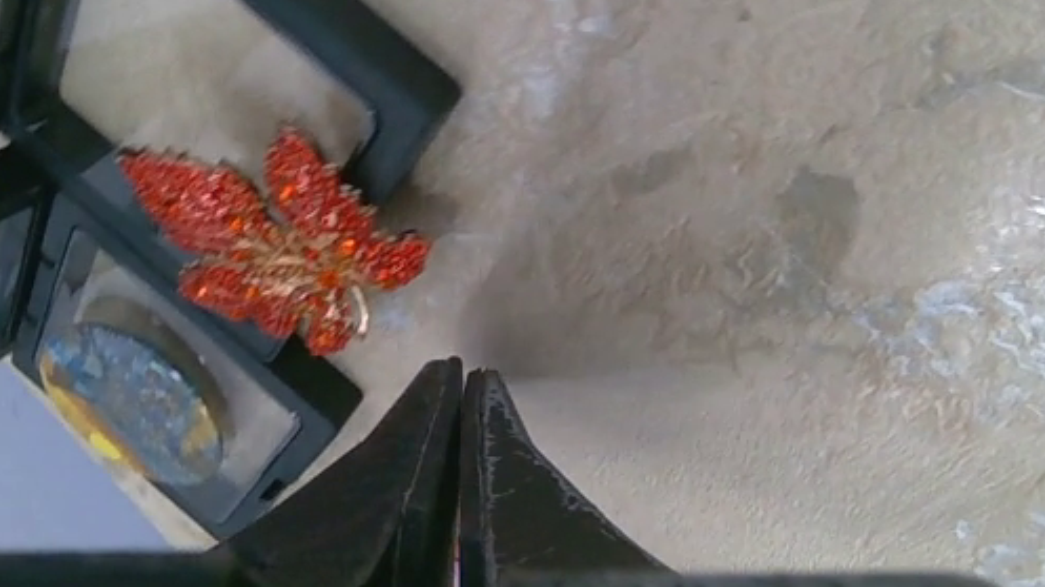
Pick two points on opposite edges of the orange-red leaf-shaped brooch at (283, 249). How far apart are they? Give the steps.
True size ≈ 4.4 cm
Edge pixels: (173, 154), (367, 321)
Size in the image = √((367 − 173)² + (321 − 154)²) = 256 px
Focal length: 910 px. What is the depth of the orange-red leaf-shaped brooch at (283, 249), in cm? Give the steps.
Distance from the camera = focal length × true size / size in the image = 910 × 4.4 / 256 = 15.6 cm
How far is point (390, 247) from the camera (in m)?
0.14
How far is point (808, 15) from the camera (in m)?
0.10
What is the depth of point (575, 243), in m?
0.13
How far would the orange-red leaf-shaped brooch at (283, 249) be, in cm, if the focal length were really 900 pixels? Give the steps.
Distance from the camera = focal length × true size / size in the image = 900 × 4.4 / 256 = 15.5 cm
